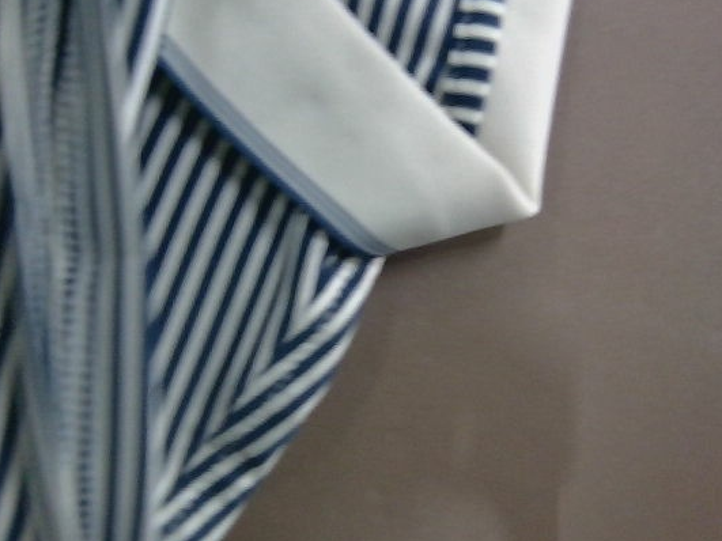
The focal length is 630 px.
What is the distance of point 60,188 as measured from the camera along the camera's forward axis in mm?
150

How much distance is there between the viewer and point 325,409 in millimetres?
163

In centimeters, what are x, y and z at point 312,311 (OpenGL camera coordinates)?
(-1.2, -1.0, -15.8)

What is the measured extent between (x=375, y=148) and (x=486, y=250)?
4.1cm

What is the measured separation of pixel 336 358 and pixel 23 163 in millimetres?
86

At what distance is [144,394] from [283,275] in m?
0.043

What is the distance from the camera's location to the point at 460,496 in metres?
0.169

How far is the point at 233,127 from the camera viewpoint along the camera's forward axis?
15.4cm

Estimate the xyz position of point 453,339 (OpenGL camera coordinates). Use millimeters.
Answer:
(25, -18, -168)

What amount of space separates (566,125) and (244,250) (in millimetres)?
94

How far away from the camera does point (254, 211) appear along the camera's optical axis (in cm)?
15.8

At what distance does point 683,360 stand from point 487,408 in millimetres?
61

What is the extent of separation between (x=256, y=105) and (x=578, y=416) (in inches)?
4.73

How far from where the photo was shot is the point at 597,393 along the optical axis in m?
0.174

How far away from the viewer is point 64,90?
0.151 meters

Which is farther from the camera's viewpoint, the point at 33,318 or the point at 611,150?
the point at 611,150

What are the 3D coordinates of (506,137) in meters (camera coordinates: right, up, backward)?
(0.038, 0.035, -0.164)

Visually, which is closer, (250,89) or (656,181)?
(250,89)

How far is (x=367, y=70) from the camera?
15.7 centimetres

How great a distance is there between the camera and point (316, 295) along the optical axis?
0.159m
